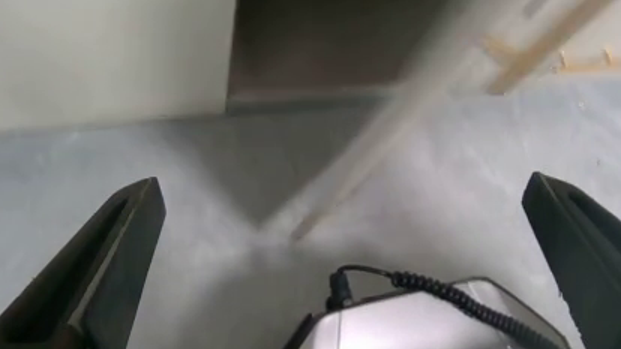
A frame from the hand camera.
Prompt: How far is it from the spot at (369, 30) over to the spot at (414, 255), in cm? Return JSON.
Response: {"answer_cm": 40.0}

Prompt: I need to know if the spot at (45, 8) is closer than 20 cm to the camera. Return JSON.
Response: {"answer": false}

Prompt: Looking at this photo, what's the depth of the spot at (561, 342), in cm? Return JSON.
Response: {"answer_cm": 61.4}

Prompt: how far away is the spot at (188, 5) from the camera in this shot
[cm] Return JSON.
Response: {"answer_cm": 51.4}

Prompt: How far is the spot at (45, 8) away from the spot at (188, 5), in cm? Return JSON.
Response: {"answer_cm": 13.3}

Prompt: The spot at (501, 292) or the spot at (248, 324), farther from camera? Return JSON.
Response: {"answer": "spot at (248, 324)"}

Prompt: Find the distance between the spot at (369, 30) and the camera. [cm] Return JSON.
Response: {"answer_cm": 85.7}

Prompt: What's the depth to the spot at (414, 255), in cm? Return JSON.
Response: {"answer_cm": 86.5}

